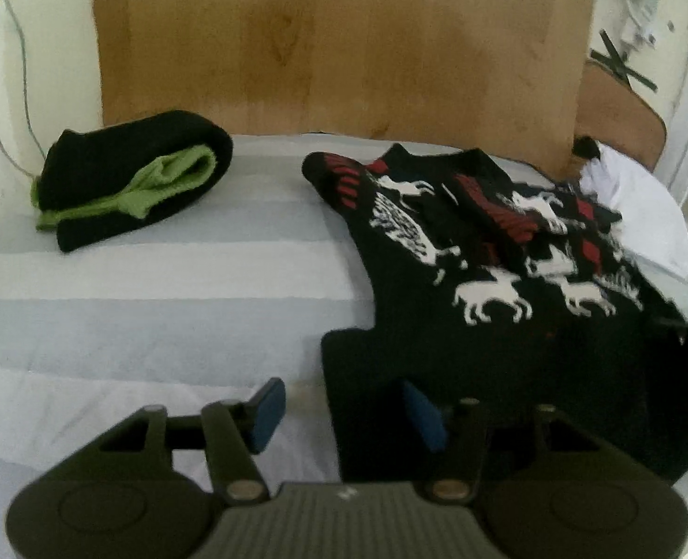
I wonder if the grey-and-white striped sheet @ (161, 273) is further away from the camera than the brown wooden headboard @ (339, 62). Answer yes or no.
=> No.
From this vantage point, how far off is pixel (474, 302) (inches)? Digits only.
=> 9.1
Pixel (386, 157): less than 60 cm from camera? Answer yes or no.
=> Yes.
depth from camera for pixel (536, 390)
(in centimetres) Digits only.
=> 17.7
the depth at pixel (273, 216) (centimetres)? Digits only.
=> 29.5
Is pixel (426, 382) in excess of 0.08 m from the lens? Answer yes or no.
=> Yes.
